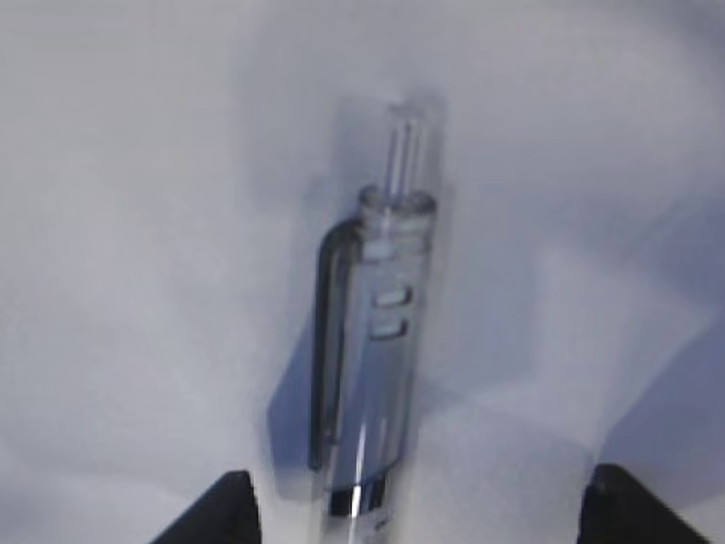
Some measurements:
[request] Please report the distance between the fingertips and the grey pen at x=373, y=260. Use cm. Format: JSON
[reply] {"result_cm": 4.1}
